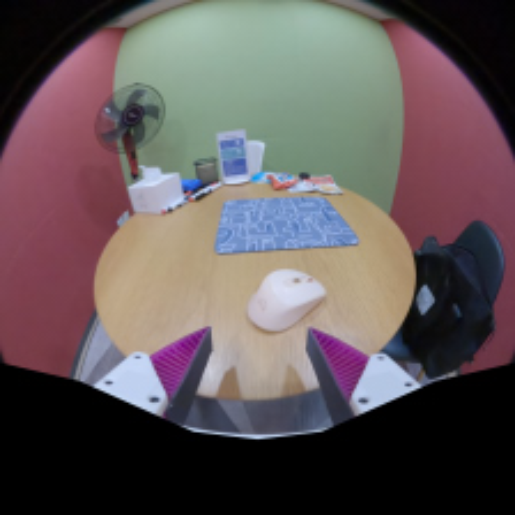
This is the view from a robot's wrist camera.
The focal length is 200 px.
From this photo, how wide is the white mouse @ (288, 300)? No need to be exact. Spell it out. -> ten centimetres
depth of the fan @ (134, 116)
No need to be exact. Spell it out. -> seventy centimetres
Range to the round wooden worktop @ (162, 277)? No need to be exact. Spell it out. -> thirty-three centimetres
Identify the one closer to the camera: the white mouse @ (288, 300) or the blue patterned mat @ (288, 224). -> the white mouse
